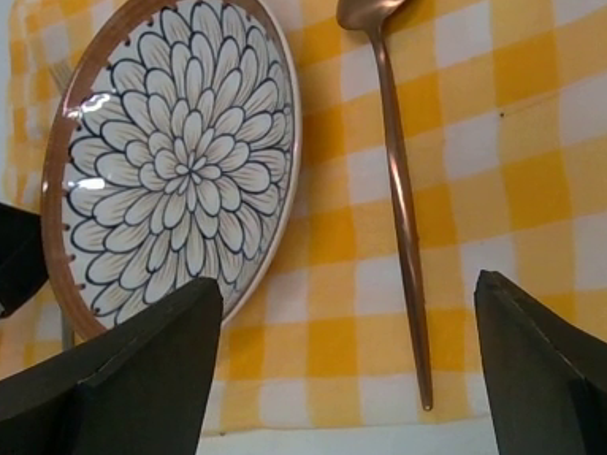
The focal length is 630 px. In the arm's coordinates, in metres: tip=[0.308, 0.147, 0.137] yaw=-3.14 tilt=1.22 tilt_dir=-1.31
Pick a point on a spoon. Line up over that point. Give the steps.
Spoon: at (395, 140)
Going straight down, the gripper lands at: (523, 319)
Gap right in the picture ~ -0.046 m
Gap up in the picture ~ 0.078 m
Picture right, in the arm's axes = (cos(yaw), sin(yaw)) = (cos(-3.14), sin(-3.14)) = (-1.000, -0.002)
Picture up, in the arm's axes = (-sin(yaw), cos(yaw)) = (0.002, -1.000)
Move = gap right * picture right + gap up * picture up = -0.046 * (-1.000, -0.002) + 0.078 * (0.002, -1.000) = (0.046, -0.078) m
Goal = tip + move = (0.308, 0.147) + (0.046, -0.078) = (0.354, 0.069) m
Length of the move = sqrt(0.046**2 + (-0.078)**2) = 0.091 m
Lined up already (within 0.02 m)? 0.091 >= 0.02, so no
